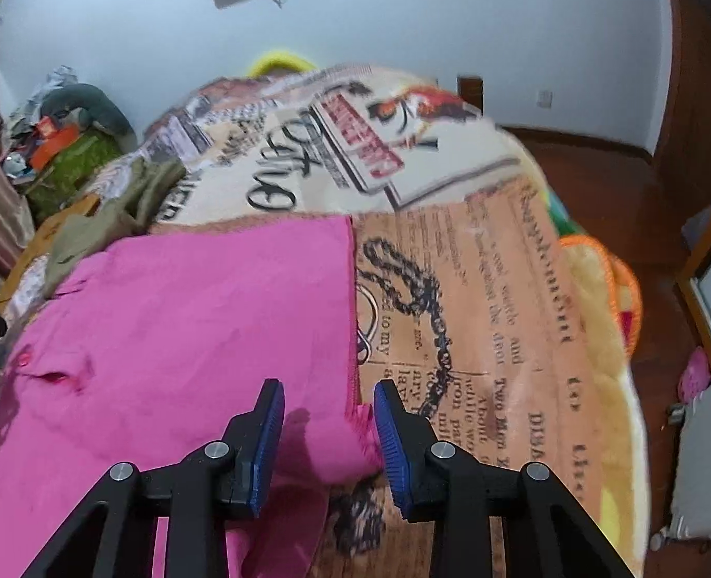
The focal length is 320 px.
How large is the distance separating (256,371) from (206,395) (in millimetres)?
31

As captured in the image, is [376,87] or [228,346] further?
[376,87]

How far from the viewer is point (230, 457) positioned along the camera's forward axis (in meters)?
0.069

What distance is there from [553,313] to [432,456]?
0.561 feet

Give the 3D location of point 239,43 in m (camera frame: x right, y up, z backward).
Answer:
(-0.473, 1.108, -1.047)

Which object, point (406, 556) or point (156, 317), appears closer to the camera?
point (406, 556)

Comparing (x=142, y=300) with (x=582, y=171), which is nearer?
(x=142, y=300)

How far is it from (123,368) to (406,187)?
11.03 inches

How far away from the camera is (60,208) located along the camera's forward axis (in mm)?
1105

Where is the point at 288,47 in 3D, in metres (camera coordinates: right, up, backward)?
(-0.259, 1.068, -1.093)

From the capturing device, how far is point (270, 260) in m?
0.239

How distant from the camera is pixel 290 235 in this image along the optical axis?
259 millimetres

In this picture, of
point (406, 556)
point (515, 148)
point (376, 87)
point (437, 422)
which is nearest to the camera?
point (406, 556)

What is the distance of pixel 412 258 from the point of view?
0.247 metres

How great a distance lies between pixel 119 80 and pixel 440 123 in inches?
67.21

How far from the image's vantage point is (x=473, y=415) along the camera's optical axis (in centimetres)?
16.9

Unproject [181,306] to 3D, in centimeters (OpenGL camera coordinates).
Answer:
(-12.6, -1.1, -20.8)

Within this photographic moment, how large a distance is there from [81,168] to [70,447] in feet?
5.436

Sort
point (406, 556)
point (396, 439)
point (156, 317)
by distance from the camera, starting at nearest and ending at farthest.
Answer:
1. point (396, 439)
2. point (406, 556)
3. point (156, 317)

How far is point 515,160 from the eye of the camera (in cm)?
28.2

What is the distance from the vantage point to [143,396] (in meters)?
0.142

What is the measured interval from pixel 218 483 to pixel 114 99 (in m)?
1.933

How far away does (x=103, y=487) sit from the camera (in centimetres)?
4.8
